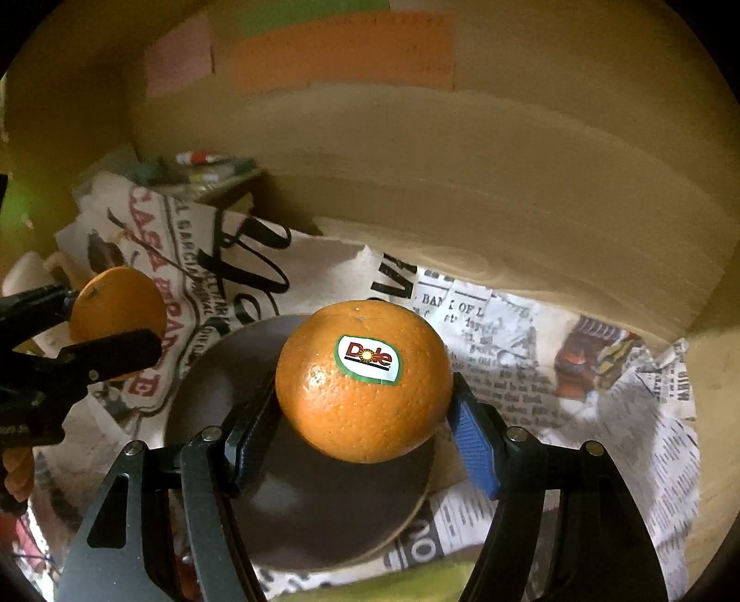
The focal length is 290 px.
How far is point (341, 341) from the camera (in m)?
0.09
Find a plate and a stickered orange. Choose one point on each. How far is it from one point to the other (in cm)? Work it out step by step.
Plate: pixel (222, 371), depth ≈ 20.8 cm
Stickered orange: pixel (363, 380), depth ≈ 8.0 cm
Gap in the image plane ≈ 11.8 cm
Depth gap = 20.8 − 8.0 = 12.8 cm
Total distance = √(gap in the image plane² + depth gap²) = √(11.8² + 12.8²) = 17.4 cm
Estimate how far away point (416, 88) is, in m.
0.16
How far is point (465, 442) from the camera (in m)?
0.09
